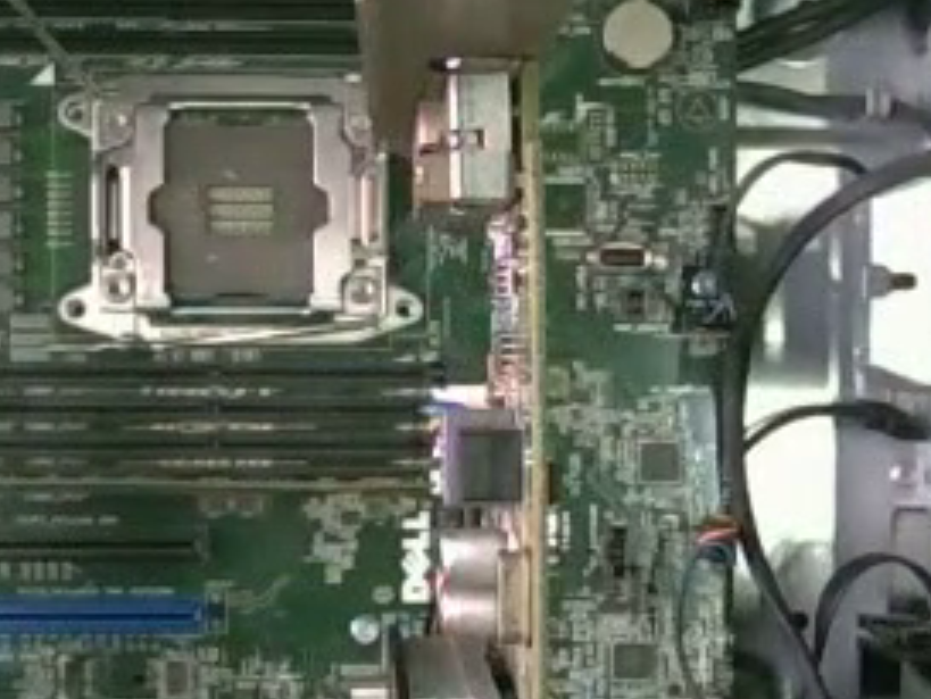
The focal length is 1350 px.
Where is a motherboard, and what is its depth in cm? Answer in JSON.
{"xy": [141, 407], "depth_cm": 38.5}
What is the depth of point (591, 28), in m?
0.387
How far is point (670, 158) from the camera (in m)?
0.390
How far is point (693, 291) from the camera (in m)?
0.391
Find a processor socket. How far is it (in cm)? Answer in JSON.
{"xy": [240, 202], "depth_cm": 38.4}
